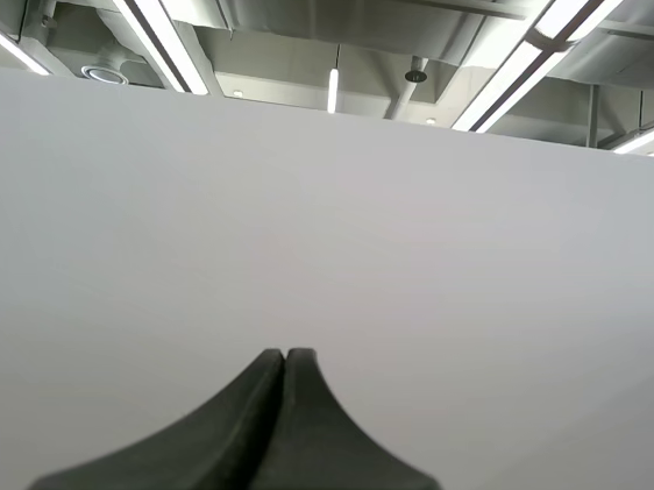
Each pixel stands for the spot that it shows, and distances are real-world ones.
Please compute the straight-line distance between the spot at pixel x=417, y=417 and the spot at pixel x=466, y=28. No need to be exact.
Best guess: 2.2 m.

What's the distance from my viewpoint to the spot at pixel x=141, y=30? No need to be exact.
About 2.3 m.

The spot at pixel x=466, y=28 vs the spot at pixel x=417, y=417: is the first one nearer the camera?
No.

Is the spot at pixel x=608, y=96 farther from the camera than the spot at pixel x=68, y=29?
Yes.

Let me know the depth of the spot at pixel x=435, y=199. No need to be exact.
Around 0.4 m.

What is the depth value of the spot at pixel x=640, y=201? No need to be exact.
0.4 m, roughly.

